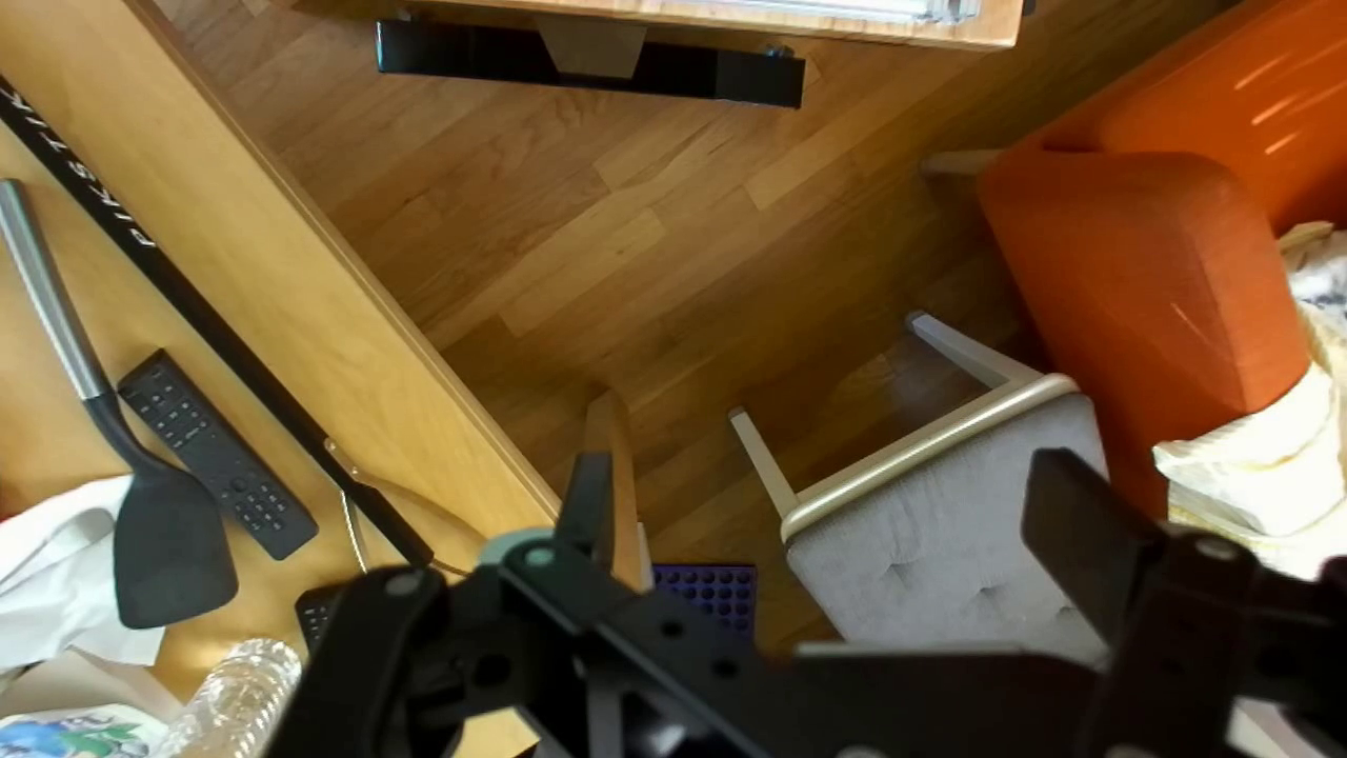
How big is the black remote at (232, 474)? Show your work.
True span ~ 17.9 cm
Endpoints: (137, 367), (298, 548)
Span in pixels = sqrt((298 - 137)**2 + (548 - 367)**2) = 242 px
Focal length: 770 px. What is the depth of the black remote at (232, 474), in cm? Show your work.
Depth = focal length * true span / span in pixels = 770 * 17.9 / 242 = 57.0 cm
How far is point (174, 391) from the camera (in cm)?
57.8
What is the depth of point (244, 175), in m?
0.554
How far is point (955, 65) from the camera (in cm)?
130.2
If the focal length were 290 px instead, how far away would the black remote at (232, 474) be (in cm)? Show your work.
Depth = focal length * true span / span in pixels = 290 * 17.9 / 242 = 21.5 cm
